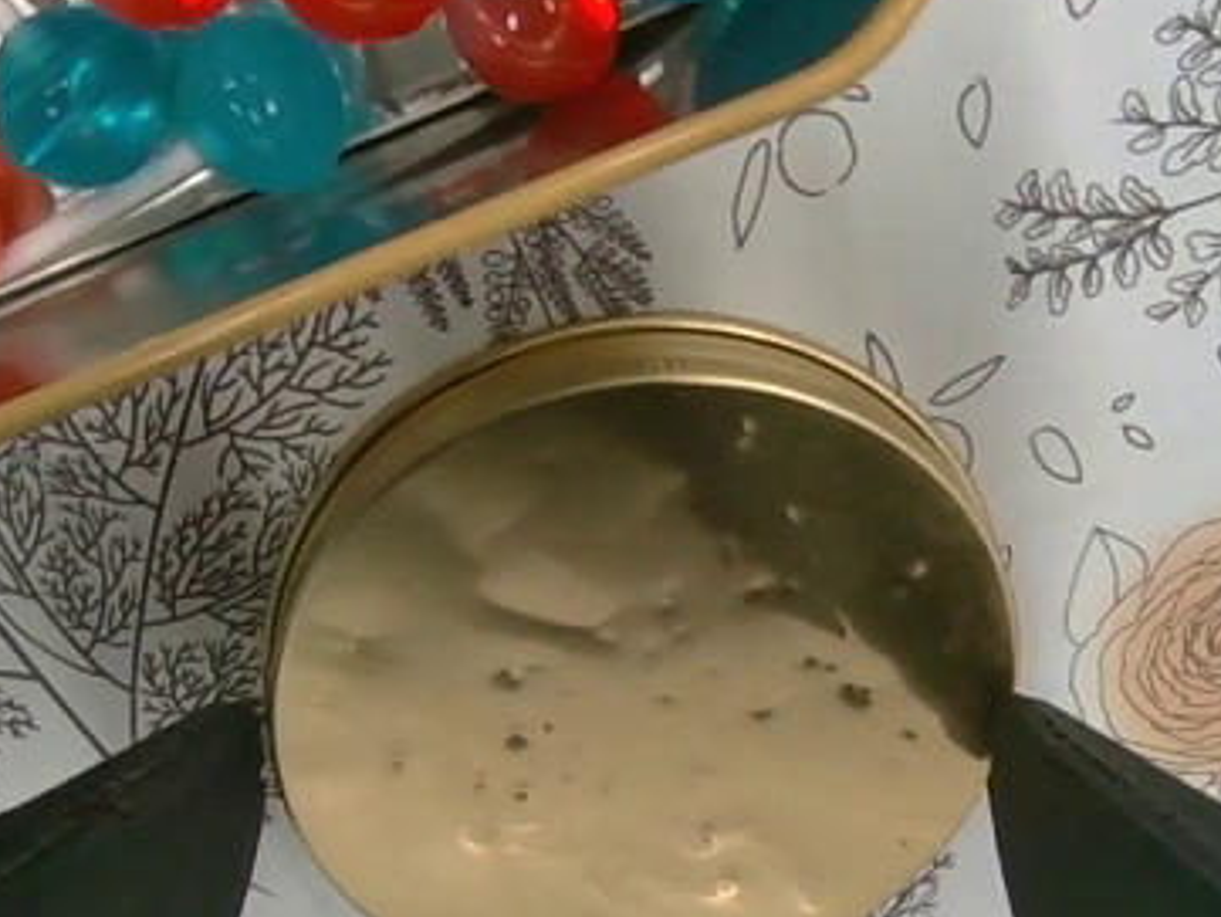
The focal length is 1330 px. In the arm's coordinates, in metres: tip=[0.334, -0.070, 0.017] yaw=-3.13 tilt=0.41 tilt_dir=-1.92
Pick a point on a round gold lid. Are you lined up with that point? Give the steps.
Round gold lid: pixel (637, 647)
Spot straight below the gripper: (624, 730)
Gap right in the image ≈ 0.000 m
Gap up in the image ≈ 0.015 m
Image right, in the arm's axes = (cos(yaw), sin(yaw)) = (cos(-3.13), sin(-3.13)) = (-1.000, -0.012)
Image up, in the arm's axes = (-sin(yaw), cos(yaw)) = (0.012, -1.000)
Move = gap right × image right + gap up × image up = 0.000 × (-1.000, -0.012) + 0.015 × (0.012, -1.000) = (0.000, -0.015) m
Goal = tip + move = (0.334, -0.070) + (0.000, -0.015) = (0.334, -0.085) m
Length of the move = √(0.000² + (-0.015)²) = 0.015 m
Lined up (within 0.02 m)? 0.015 < 0.02, so yes
